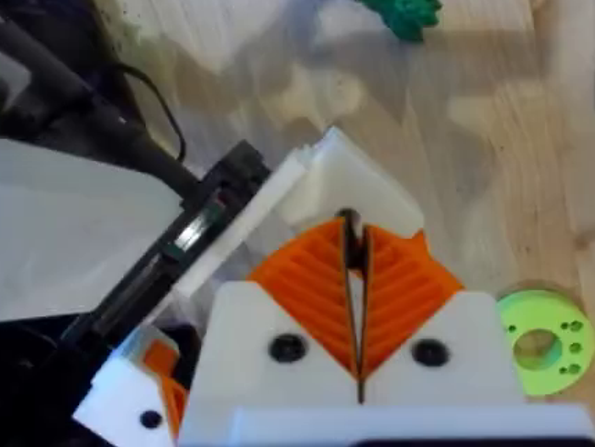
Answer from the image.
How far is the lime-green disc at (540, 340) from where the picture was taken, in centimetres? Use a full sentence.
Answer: From where the picture was taken, the lime-green disc at (540, 340) is about 39.5 cm away.
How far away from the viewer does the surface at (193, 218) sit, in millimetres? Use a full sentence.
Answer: The distance between the lens and the surface at (193, 218) is 195 mm.
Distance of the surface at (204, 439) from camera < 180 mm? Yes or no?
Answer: Yes.
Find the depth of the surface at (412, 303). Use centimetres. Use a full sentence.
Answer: The surface at (412, 303) appears at a camera distance of 16.1 cm.
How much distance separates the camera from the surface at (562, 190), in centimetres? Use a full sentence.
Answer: From where the picture was taken, the surface at (562, 190) is about 35.9 cm away.
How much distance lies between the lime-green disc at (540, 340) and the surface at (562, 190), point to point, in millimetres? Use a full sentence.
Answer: Taking depth into account, the lime-green disc at (540, 340) and the surface at (562, 190) are 125 mm apart.
